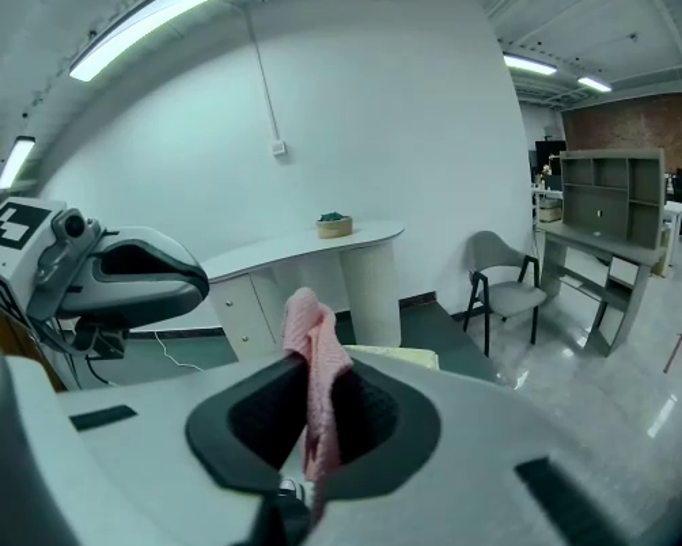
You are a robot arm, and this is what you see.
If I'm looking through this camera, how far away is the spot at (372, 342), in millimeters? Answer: 1173 millimeters.
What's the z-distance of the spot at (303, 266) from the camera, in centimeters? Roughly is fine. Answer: 146 centimeters.
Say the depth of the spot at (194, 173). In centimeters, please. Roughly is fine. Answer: 113 centimeters.
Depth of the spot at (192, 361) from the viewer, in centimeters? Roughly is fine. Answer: 134 centimeters.
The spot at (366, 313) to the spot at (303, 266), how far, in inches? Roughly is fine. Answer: 24 inches.
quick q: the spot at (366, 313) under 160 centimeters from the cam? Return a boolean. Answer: True
